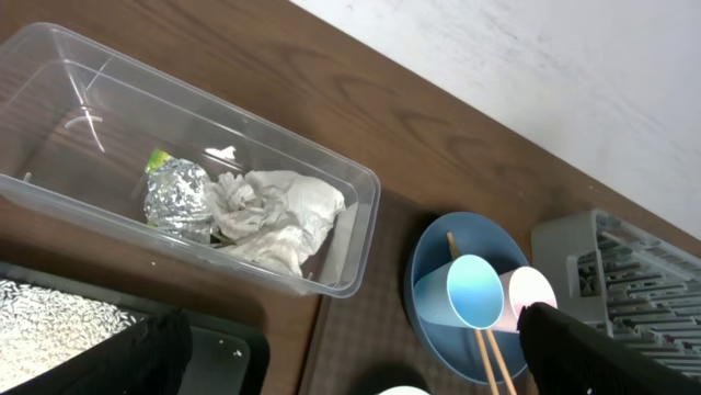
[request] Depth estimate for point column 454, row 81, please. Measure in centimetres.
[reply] I'd estimate 59.8 centimetres.
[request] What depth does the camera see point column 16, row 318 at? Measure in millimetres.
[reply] Somewhere near 281 millimetres.
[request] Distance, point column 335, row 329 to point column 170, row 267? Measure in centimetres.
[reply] About 18.1 centimetres.
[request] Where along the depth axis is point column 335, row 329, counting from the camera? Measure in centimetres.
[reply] 38.7 centimetres from the camera.
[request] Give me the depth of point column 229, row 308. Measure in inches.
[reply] Roughly 13.8 inches.
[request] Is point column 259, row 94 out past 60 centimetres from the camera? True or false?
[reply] False
